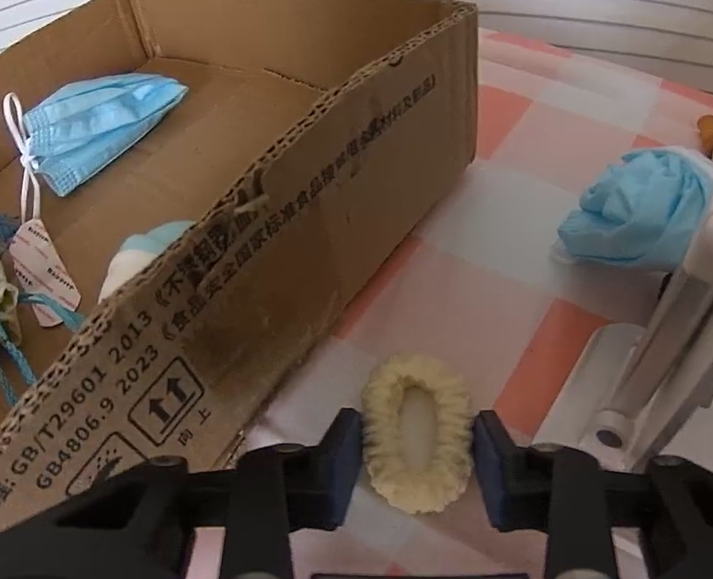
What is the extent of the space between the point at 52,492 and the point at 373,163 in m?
0.13

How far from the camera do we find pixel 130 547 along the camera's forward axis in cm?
6.5

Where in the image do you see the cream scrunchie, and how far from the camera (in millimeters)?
[418,440], 146 millimeters

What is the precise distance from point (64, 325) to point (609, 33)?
0.42 meters

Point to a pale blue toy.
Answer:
(144, 255)

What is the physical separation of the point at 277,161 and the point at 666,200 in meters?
0.10

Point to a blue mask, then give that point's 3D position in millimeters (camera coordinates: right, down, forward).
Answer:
[107, 117], at (-123, -83, 244)

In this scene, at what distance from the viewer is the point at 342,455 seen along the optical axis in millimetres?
119

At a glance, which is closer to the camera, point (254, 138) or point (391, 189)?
point (391, 189)

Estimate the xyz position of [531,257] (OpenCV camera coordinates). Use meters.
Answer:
(0.067, -0.013, 0.208)

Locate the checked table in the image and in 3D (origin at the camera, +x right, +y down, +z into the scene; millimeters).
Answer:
(500, 267), at (55, -9, 207)

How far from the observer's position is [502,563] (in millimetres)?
138

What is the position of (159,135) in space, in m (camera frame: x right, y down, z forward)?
(-0.101, -0.077, 0.263)

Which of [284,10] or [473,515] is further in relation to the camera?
[284,10]

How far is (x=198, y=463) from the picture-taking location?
0.15 metres

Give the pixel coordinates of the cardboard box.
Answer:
[305,267]

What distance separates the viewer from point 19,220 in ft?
0.80

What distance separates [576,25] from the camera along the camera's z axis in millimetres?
377

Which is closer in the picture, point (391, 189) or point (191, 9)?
point (391, 189)

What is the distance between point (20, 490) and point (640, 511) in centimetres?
12.5

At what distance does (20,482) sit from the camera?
0.10 meters

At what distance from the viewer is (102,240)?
218 mm
